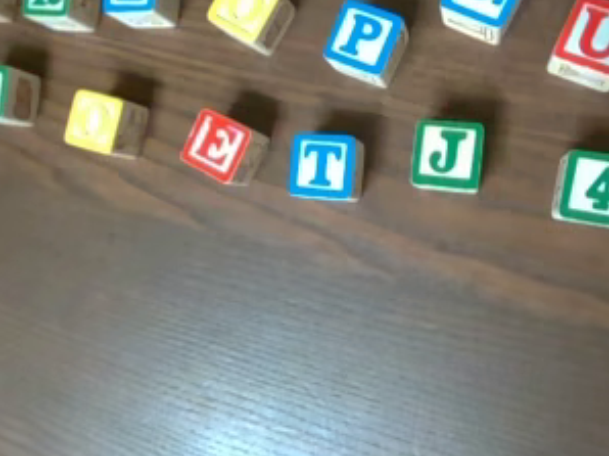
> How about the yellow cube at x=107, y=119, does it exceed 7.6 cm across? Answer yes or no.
no
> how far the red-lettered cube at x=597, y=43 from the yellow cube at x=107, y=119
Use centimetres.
approx. 23.7 cm
